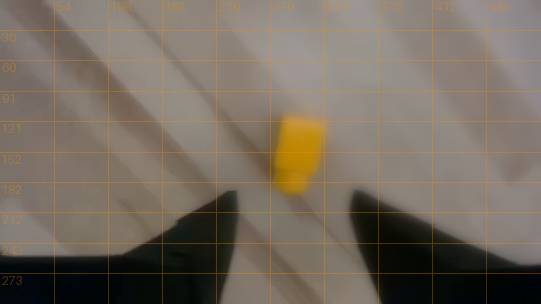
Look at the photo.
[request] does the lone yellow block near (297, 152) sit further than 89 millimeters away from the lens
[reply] yes
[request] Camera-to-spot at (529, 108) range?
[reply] 232 millimeters
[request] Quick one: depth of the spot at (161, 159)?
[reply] 235 millimeters
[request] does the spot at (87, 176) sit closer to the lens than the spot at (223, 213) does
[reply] no
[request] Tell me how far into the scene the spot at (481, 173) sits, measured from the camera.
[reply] 240 millimeters
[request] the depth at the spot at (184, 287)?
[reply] 55 millimeters
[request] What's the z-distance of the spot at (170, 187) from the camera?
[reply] 238 millimeters
